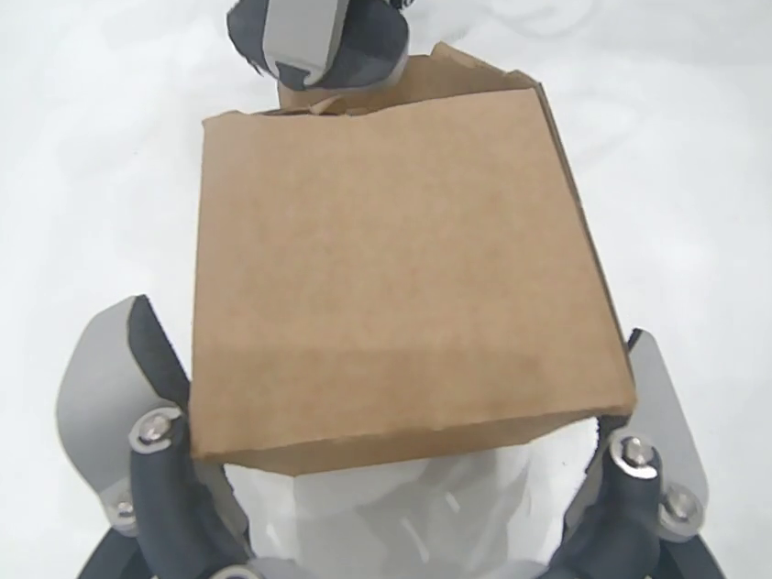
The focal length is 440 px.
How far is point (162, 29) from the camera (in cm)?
23.7
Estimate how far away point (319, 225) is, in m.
0.090
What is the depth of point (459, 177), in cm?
9.3
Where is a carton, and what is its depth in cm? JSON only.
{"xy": [389, 262], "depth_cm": 8.6}
